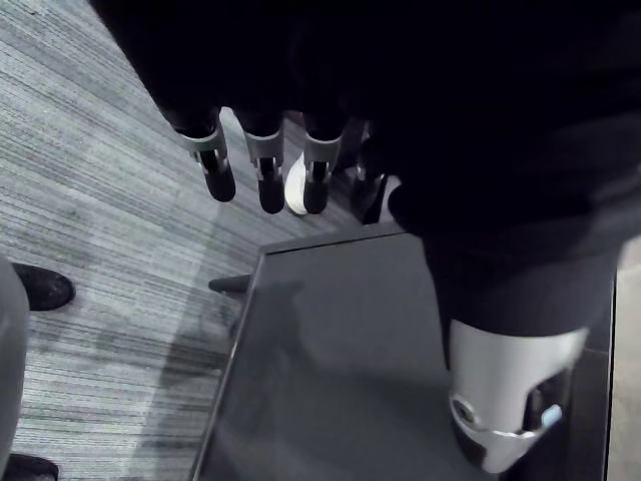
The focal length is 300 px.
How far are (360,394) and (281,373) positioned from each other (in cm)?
11.8

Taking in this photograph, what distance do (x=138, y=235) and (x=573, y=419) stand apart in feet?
2.222

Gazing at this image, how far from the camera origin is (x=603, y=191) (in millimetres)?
61

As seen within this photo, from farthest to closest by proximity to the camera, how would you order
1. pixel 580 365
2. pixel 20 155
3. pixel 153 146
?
pixel 153 146 → pixel 20 155 → pixel 580 365

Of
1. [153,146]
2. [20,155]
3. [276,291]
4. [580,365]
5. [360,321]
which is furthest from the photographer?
[153,146]

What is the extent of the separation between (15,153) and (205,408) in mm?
584

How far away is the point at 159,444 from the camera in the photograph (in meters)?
0.590

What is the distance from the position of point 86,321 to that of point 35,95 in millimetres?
397

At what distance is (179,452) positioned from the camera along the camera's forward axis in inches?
24.10

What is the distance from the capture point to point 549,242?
7.0 cm

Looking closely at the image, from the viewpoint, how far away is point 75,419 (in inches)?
20.09

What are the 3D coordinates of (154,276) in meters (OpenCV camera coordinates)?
(-0.352, 0.051, 0.609)

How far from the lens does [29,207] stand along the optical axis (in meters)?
0.501

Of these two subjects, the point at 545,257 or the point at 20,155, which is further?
the point at 20,155

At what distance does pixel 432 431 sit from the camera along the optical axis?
194 millimetres

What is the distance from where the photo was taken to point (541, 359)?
3.88 inches

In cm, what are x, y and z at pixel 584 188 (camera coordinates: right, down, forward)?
(5.2, -1.3, 6.1)

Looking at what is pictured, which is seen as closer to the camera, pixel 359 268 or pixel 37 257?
pixel 359 268

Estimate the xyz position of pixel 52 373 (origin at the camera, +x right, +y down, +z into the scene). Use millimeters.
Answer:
(-459, 203, 497)

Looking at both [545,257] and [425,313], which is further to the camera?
[425,313]

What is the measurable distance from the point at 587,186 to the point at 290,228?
2.608 ft

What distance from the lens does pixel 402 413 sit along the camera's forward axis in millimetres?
213

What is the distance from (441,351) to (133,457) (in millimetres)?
647
